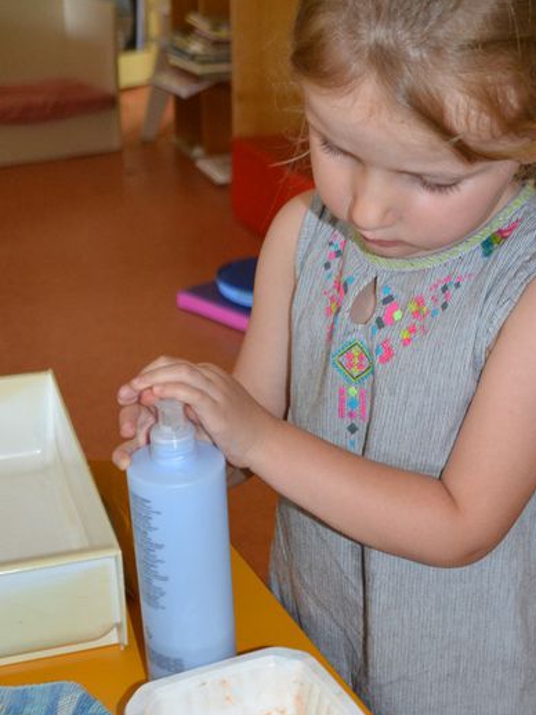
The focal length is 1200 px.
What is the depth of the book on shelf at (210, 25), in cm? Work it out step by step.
Edge pixels: (185, 21), (230, 34)
Real size ≈ 17.8 cm
Size in the image = sqrt((230 - 185)^2 + (34 - 21)^2) = 47 px
Distance = focal length * real size / size in the image = 1200 * 17.8 / 47 = 454.5 cm
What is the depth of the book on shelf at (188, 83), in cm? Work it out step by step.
Edge pixels: (155, 67), (213, 86)
Real size ≈ 24.2 cm
Size in the image = sqrt((213 - 155)^2 + (86 - 67)^2) = 61 px
Distance = focal length * real size / size in the image = 1200 * 24.2 / 61 = 476.1 cm
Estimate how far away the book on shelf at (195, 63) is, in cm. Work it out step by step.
Edge pixels: (166, 59), (231, 70)
Real size ≈ 24.7 cm
Size in the image = sqrt((231 - 166)^2 + (70 - 59)^2) = 66 px
Distance = focal length * real size / size in the image = 1200 * 24.7 / 66 = 449.1 cm
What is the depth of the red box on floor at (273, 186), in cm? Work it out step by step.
Edge pixels: (261, 137), (261, 238)
Real size ≈ 32.8 cm
Size in the image = 238 - 137 = 101 px
Distance = focal length * real size / size in the image = 1200 * 32.8 / 101 = 389.7 cm
